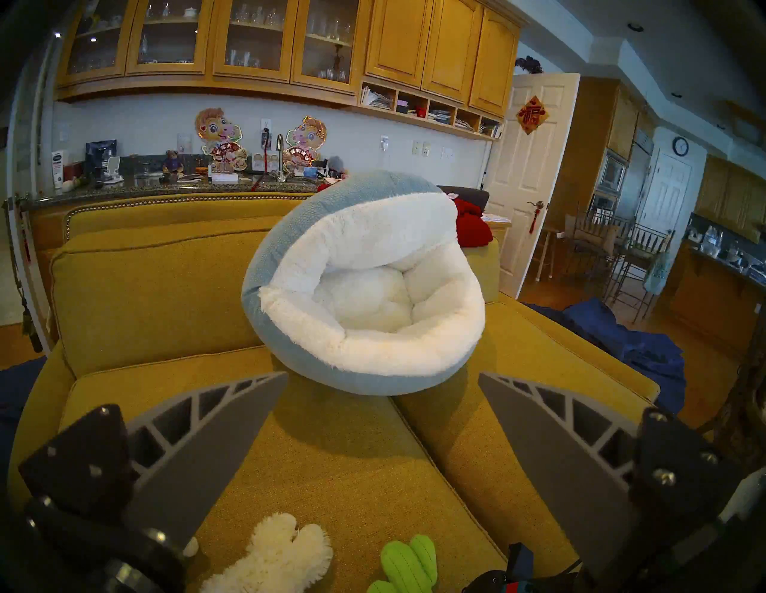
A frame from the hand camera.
With the gripper fingers opening to 6 inches, is the white plush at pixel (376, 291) narrow enough to fit between them? Reply YES or NO.
=> NO
in the photo, does the white plush have to go down or up to get to the green toy?
=> down
in terms of distance from the camera, is the white plush farther or closer than the green toy?
=> farther
